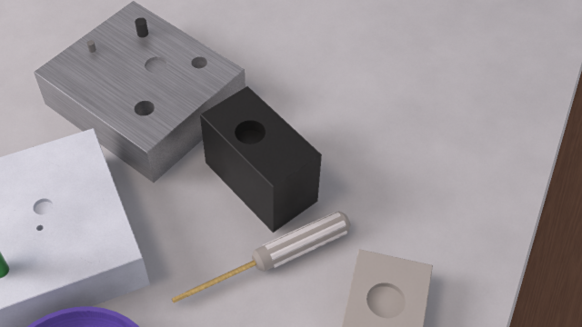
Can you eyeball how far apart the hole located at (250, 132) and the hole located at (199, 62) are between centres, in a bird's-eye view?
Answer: 0.095 meters
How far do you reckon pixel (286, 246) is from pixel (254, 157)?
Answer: 0.065 meters
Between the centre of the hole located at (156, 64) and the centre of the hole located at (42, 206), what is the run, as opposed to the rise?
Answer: 0.145 meters
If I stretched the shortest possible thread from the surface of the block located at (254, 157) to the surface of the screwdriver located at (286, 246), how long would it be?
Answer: 0.011 meters
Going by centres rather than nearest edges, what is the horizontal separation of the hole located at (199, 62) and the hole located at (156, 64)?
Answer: 0.033 meters
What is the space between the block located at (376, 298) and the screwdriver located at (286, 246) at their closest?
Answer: 0.022 meters
